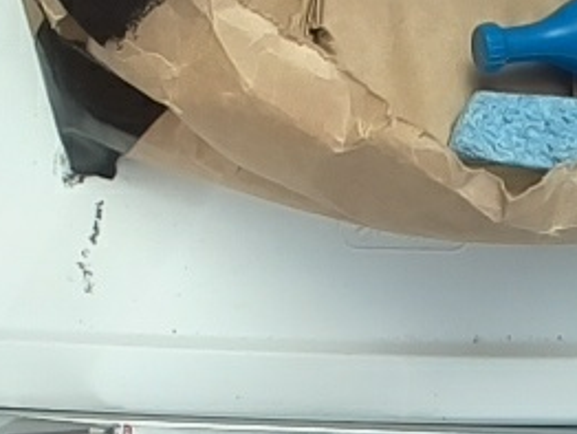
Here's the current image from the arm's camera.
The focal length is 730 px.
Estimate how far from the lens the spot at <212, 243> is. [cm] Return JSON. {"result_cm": 28.1}
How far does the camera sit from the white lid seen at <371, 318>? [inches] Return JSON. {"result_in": 10.9}
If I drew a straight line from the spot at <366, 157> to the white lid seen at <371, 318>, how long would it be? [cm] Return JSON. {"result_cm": 12.7}
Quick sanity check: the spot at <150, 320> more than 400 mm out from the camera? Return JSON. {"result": false}
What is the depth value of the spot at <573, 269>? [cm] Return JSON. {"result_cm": 27.8}
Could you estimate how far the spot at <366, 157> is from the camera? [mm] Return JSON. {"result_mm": 162}
